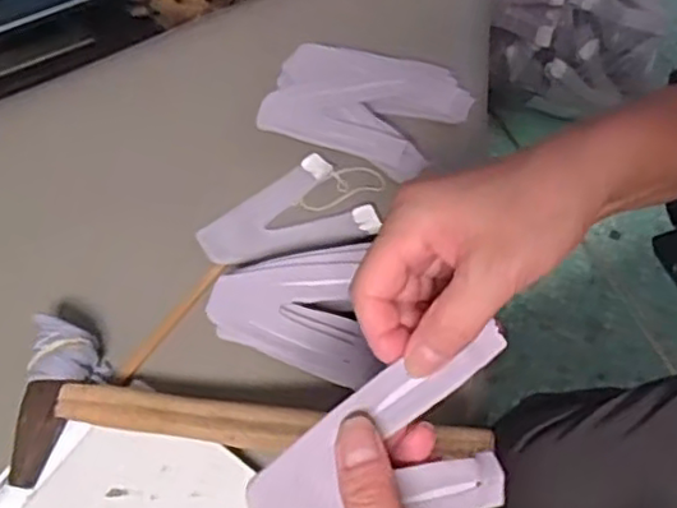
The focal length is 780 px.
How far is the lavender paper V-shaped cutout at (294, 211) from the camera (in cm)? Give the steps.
Endpoints: (197, 233), (392, 191)
Physical size ≈ 14.6 cm
Size in the image = √((392 - 197)² + (233 - 191)²) = 199 px
Depth = focal length × physical size / size in the image = 780 × 14.6 / 199 = 57.2 cm
